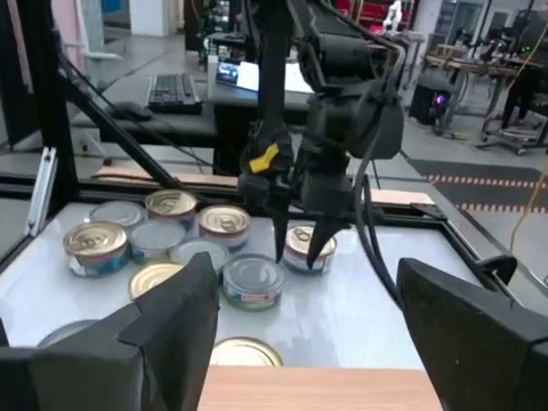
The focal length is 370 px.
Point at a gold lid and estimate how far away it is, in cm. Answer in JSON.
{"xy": [96, 238], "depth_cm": 53.6}
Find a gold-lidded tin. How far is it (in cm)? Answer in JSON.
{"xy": [156, 272], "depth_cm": 48.2}
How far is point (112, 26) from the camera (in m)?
5.319
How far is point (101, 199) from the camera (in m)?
0.696
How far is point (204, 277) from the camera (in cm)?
9.2
